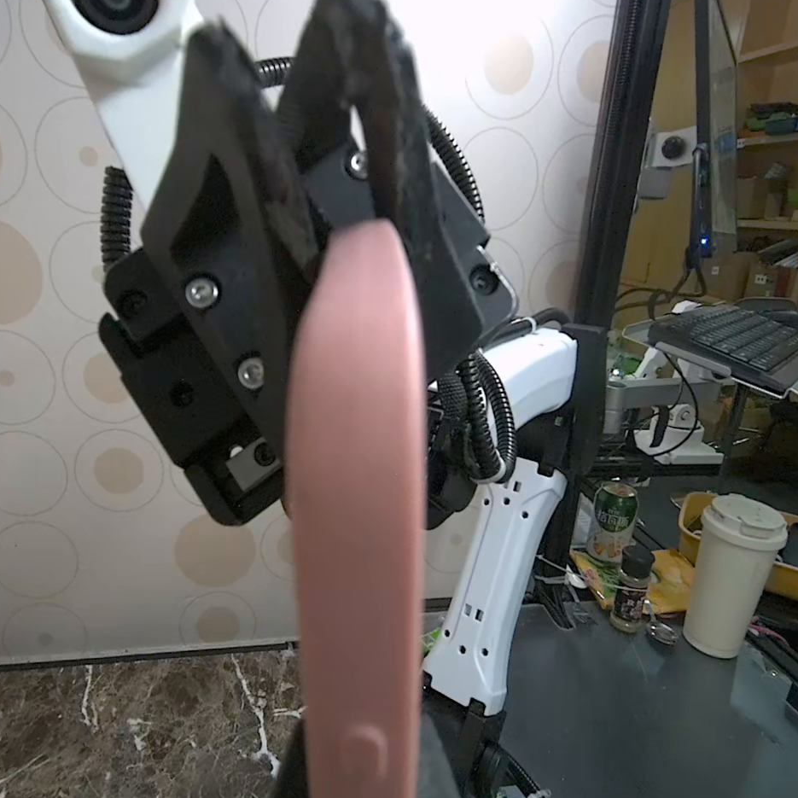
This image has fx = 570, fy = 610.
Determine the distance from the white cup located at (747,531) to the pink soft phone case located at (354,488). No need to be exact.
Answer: 81 cm
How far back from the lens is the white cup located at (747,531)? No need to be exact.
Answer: 70 cm
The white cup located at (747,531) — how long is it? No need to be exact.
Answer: 20 cm
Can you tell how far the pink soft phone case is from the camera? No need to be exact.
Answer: 5 cm
